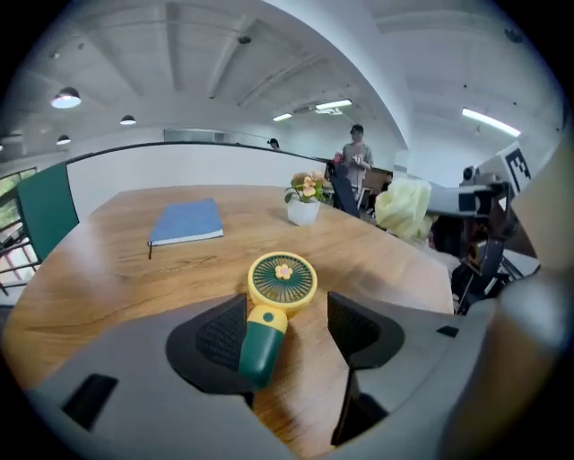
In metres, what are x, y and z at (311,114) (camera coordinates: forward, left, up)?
(4.200, -0.958, 4.313)

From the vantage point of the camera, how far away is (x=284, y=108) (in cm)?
413.1

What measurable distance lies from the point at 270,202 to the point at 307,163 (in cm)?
67.0

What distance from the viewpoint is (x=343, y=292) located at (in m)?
0.190

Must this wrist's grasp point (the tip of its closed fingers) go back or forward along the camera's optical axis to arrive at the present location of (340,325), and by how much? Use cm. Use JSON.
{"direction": "back", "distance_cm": 3.9}

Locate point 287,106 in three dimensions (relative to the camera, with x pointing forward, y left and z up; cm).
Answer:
(403.7, -4.5, 453.7)

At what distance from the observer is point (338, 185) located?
1.169m

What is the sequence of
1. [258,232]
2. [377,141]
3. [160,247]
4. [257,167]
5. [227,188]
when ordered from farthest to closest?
[377,141] > [257,167] > [227,188] > [258,232] > [160,247]

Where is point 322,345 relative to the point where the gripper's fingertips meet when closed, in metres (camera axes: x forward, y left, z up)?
(0.006, -0.031, -0.071)

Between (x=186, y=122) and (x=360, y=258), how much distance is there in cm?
619.6

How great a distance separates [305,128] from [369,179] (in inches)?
120.12

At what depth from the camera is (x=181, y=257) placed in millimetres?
189

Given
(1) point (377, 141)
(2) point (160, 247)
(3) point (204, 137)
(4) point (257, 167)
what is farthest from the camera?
(3) point (204, 137)

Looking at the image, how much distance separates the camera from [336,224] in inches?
17.91

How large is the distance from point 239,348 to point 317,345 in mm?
92

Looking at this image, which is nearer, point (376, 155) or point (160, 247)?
point (160, 247)

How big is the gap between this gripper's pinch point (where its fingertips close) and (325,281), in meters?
0.116

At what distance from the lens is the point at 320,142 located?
176.58 inches

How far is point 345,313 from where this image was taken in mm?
67

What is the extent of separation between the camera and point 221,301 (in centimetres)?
7.0

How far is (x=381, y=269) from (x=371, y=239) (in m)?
0.160

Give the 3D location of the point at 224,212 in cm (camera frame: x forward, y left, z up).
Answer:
(37.9, 18.1, 4.8)

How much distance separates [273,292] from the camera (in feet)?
0.370

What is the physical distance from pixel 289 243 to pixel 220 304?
0.760 feet

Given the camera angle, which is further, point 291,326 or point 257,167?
point 257,167

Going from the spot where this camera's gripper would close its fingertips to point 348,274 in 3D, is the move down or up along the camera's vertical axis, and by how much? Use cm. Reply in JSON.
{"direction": "down", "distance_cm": 3.0}

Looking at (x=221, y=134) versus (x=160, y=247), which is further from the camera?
(x=221, y=134)
